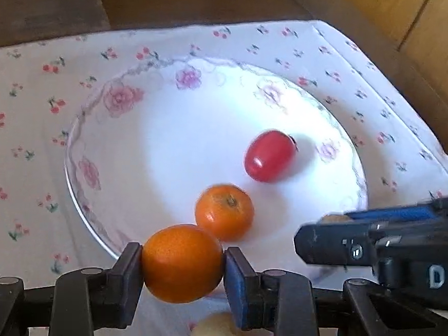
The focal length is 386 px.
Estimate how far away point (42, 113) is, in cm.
27.2
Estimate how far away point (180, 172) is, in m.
0.248
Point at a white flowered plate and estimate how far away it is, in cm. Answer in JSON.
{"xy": [106, 108], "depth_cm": 24.6}
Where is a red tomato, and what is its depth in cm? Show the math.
Position in the image: (270, 157)
Edges: (254, 180), (284, 133)
Span in the image = √((284 - 254)² + (180 - 133)²) = 56 px
Actual span ≈ 3.5 cm
Distance from the camera = focal length · actual span / span in the image = 386 · 3.5 / 56 = 24.1 cm
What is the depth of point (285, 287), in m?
0.097
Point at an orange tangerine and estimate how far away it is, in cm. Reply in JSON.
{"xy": [183, 262], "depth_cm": 13.7}
